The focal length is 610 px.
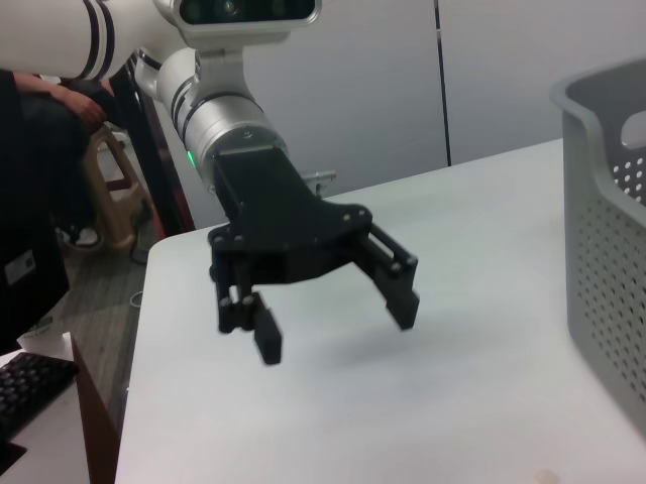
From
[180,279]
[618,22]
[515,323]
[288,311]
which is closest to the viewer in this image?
[515,323]

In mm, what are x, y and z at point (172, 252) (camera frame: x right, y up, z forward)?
(-183, -8, 717)

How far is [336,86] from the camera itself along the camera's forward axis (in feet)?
2.724

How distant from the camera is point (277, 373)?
0.503m

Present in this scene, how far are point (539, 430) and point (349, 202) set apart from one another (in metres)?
0.402

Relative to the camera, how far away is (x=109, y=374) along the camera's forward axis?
1690mm

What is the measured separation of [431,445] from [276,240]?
18.6 centimetres

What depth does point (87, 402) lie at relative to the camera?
0.899m

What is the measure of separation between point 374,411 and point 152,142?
0.809m

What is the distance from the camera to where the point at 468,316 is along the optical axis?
0.519 meters

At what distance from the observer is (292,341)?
1.754 feet

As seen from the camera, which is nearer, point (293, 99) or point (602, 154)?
point (602, 154)

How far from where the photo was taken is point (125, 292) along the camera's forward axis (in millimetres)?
2058

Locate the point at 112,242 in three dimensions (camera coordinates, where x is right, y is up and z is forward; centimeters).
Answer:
(-80.9, 1.2, 230.4)

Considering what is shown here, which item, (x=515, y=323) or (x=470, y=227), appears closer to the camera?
(x=515, y=323)

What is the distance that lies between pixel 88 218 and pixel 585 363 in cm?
213.8

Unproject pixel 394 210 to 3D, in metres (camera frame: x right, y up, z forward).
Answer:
(0.076, 0.041, 0.707)

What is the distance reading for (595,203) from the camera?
1.206 ft

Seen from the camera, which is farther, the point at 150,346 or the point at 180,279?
the point at 180,279

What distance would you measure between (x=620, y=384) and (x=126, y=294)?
186.0 centimetres

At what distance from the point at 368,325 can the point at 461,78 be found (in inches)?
17.94

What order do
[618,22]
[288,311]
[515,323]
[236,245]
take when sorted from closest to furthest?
1. [236,245]
2. [515,323]
3. [288,311]
4. [618,22]

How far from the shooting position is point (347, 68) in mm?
821
